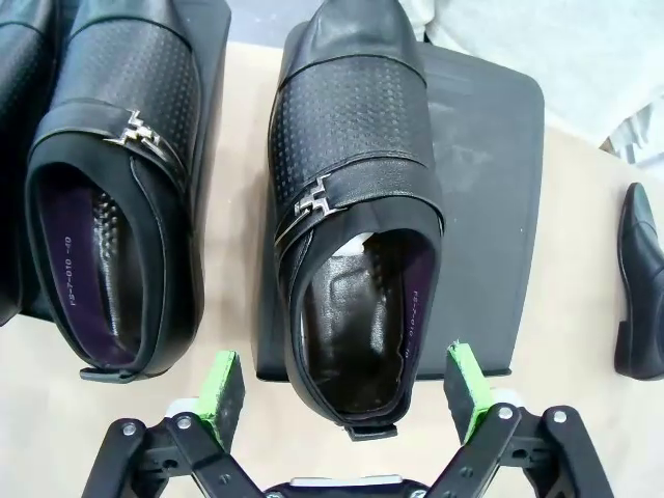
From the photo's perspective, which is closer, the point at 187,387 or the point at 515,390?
the point at 187,387

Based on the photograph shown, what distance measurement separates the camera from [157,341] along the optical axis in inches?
6.41

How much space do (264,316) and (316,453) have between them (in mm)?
156

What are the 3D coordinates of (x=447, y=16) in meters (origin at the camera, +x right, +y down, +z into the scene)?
(0.147, -0.300, 0.392)

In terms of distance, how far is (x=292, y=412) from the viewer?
1.021 feet

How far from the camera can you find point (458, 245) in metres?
0.266

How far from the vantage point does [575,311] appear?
380 millimetres

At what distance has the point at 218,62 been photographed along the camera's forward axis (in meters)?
0.221

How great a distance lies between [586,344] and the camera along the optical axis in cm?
38.0

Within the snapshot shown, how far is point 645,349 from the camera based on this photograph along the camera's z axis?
1.119 ft

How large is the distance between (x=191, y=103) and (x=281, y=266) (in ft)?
0.372

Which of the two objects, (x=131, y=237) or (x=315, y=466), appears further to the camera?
(x=315, y=466)

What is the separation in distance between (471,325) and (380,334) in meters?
0.117

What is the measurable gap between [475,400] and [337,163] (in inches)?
4.52

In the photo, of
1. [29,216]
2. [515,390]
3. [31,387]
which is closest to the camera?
[29,216]

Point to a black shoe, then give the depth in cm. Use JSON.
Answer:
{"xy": [352, 228], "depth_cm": 15.4}

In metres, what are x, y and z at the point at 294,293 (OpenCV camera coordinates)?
(-0.016, 0.017, 0.162)

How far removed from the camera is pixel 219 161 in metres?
0.321
